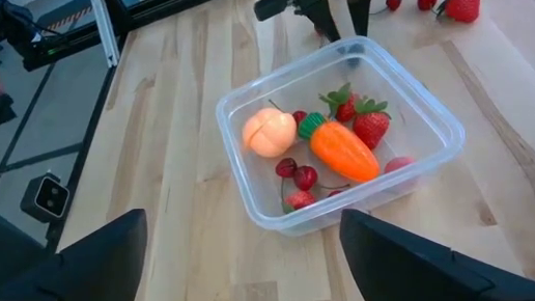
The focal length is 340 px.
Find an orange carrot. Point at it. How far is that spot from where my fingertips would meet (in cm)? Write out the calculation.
Where the fingertips would meet: at (254, 224), depth ≈ 10.9 cm
Orange carrot: at (343, 151), depth ≈ 30.0 cm
Forward = object depth − fingertip depth = 30.0 − 10.9 = 19.1 cm
Right of the fingertips ≈ 9.8 cm
Down from the fingertips ≈ -3.3 cm
Total distance = √(forward² + right² + down²) = √(19.1² + 9.8² + (-3.3)²) = 21.7 cm
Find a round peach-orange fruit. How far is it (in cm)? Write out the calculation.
Pixel: (269, 133)
Edge pixels: (242, 132), (296, 132)
Apparent span = 296 − 242 = 54 px
Real span ≈ 5.5 cm
Depth = focal length × real span / apparent span = 340 × 5.5 / 54 = 34.6 cm
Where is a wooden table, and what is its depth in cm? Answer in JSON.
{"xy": [201, 291], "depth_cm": 31.1}
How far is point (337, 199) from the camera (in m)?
0.243
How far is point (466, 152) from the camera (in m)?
0.295
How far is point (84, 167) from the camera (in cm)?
48.6
